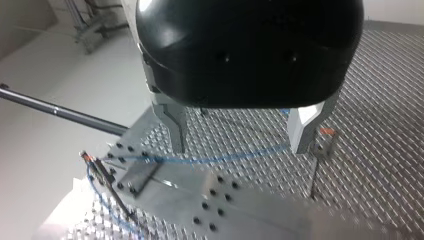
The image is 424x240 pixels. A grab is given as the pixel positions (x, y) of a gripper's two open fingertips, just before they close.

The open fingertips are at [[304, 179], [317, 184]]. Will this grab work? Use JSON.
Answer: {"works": true}

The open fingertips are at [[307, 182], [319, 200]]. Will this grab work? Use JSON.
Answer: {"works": false, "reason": "finger_hits_object"}

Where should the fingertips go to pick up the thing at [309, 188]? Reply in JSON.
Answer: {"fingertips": [[302, 179], [320, 184]]}

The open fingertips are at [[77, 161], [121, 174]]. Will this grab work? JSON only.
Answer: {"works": true}

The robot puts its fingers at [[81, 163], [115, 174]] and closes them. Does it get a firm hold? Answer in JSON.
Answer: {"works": true}

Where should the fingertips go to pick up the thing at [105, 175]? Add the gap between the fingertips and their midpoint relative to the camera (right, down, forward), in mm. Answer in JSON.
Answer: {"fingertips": [[90, 177], [105, 160]], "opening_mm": 31, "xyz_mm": [-169, 57, 439]}

